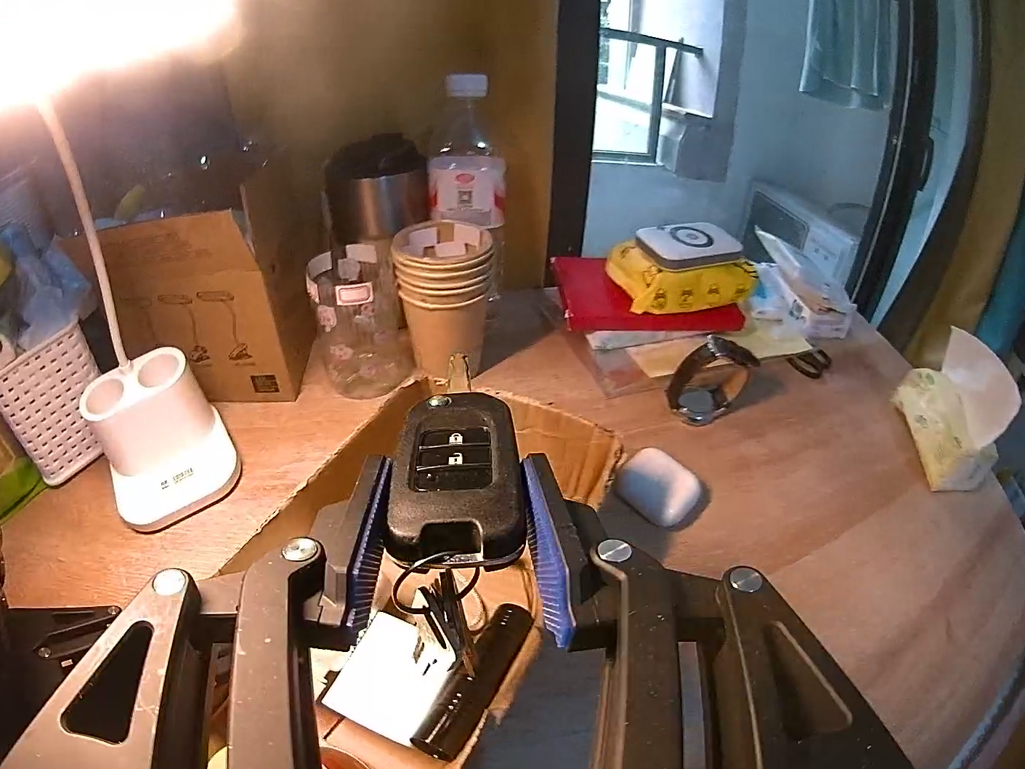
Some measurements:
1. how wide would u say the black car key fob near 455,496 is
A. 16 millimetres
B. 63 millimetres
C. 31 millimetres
C
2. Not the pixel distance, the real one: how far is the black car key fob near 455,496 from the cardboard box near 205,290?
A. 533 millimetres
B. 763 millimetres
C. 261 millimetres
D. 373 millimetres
C
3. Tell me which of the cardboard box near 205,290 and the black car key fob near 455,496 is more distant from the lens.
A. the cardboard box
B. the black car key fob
A
